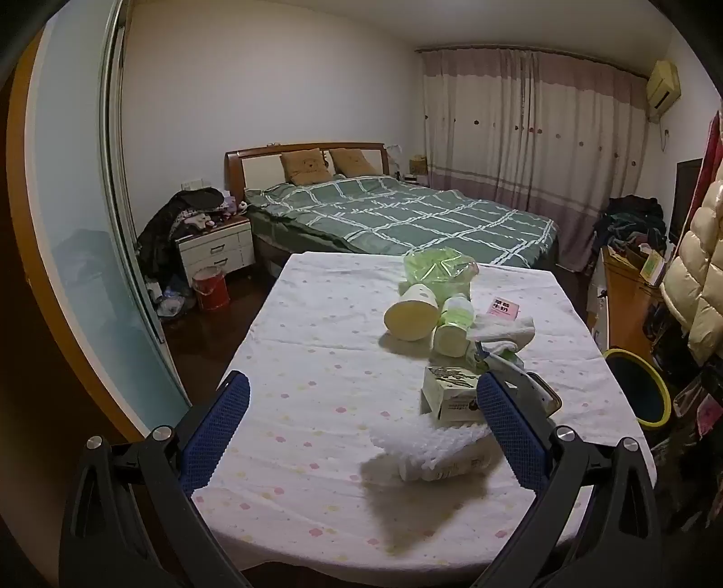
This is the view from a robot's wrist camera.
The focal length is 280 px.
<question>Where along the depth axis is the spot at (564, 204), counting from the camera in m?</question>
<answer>Around 2.31 metres.</answer>
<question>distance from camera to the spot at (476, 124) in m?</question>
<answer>Around 2.70 metres.</answer>
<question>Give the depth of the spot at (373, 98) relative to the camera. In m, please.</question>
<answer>Around 2.70 metres.</answer>
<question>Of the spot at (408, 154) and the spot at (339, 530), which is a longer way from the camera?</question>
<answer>The spot at (408, 154).</answer>
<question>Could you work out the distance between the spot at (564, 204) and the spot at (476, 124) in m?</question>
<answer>Around 1.43 metres.</answer>
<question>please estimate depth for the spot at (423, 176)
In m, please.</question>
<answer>Around 3.50 metres.</answer>
